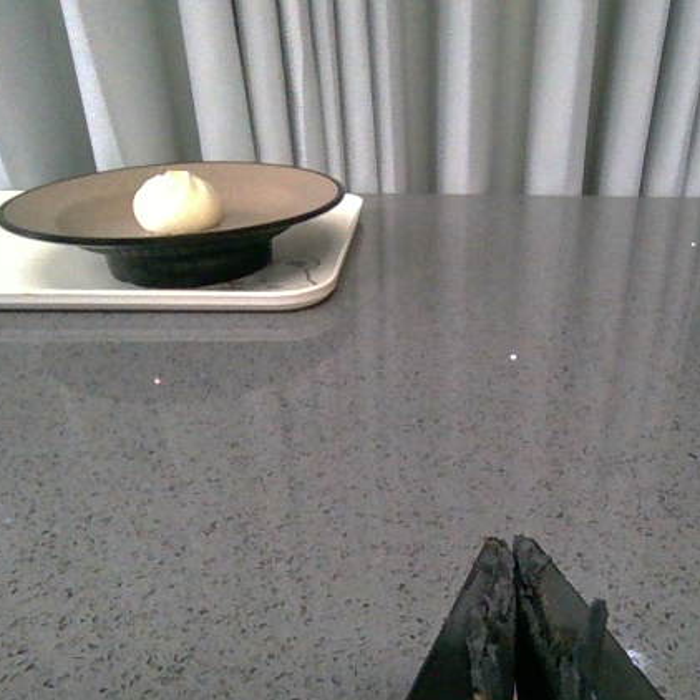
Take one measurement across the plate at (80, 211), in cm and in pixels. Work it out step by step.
Actual size ≈ 17.4 cm
Opposite edges: (0, 224), (292, 224)
Apparent size = 292 - 0 = 292 px
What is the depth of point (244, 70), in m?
0.63
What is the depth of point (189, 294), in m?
0.40
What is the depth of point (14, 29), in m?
0.63
